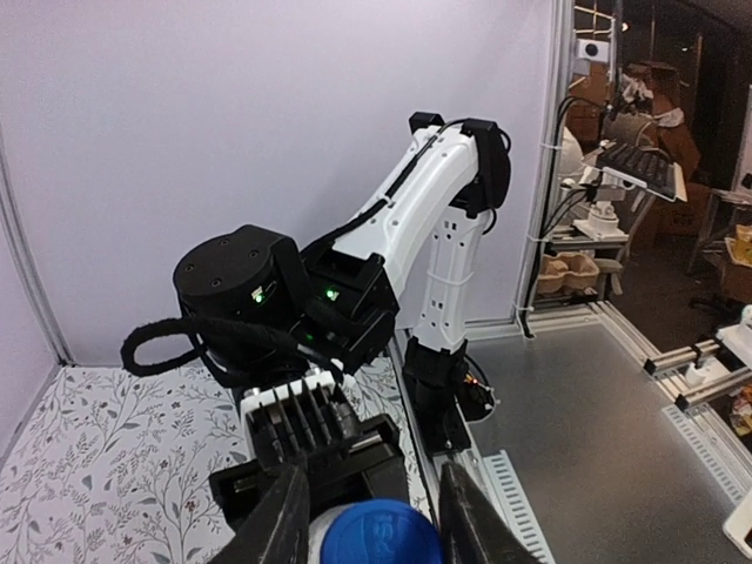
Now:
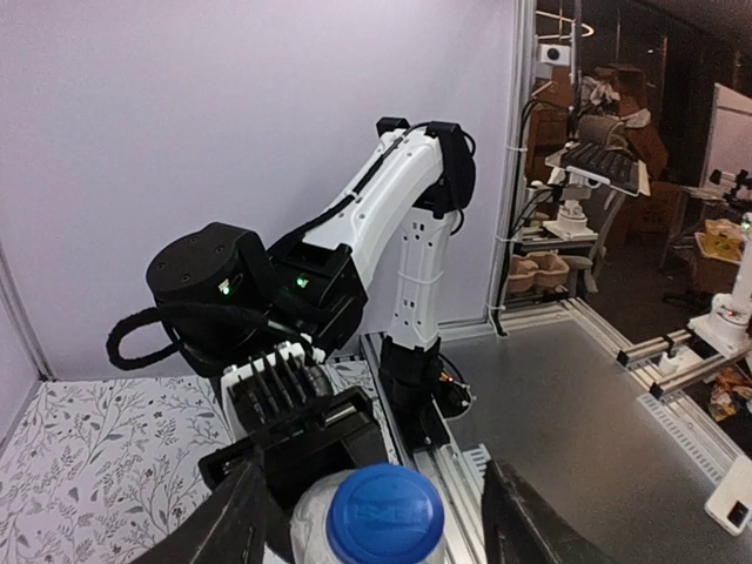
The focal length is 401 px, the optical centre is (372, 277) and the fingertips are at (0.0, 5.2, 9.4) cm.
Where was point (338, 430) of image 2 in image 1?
[361, 461]
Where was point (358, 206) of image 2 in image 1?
[391, 211]
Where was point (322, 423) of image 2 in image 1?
[345, 455]
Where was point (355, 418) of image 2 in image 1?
[379, 450]
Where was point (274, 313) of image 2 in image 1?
[305, 324]
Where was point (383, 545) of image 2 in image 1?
out of view
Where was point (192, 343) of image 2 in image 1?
[215, 349]
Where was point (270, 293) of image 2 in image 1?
[303, 303]
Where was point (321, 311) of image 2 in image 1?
[353, 324]
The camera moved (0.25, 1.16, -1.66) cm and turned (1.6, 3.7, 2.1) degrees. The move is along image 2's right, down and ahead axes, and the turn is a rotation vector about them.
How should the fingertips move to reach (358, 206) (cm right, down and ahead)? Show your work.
In image 1: (391, 211)
Lens distortion: too large to triangulate
Estimated depth ≈ 33.4 cm
Right of the camera = (x − centre x) × depth ÷ focal length = (358 − 372) × 33.4 ÷ 401 = -1.2 cm
Down from the camera = (y − centre y) × depth ÷ focal length = (206 − 277) × 33.4 ÷ 401 = -5.9 cm
Offset = (right, down, depth) − fingertips = (-1.2, -5.9, 33.4) − (0.0, 5.2, 9.4) = (-1.2, -11.1, 24.0) cm
Is that point where the fingertips would close? no
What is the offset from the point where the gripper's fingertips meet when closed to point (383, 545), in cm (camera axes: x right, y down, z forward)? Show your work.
In image 1: out of view, so can't triangulate
Estimated depth ≈ 8.0 cm
Right of the camera ≈ 0.3 cm
Down from the camera ≈ 6.3 cm
Offset = (right, down, depth) − fingertips = (0.3, 6.3, 8.0) − (0.0, 5.2, 9.4) = (0.3, 1.1, -1.4) cm
Is that point where the fingertips would close? yes
